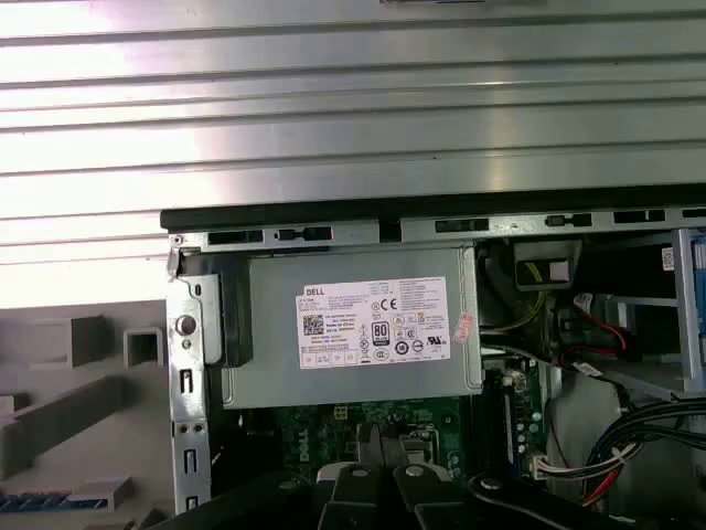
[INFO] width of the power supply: 10.8 centimetres.
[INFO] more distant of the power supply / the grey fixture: The grey fixture.
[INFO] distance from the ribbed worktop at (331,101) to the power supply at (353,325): 24.0 centimetres.
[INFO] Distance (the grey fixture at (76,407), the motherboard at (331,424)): 18.9 centimetres.
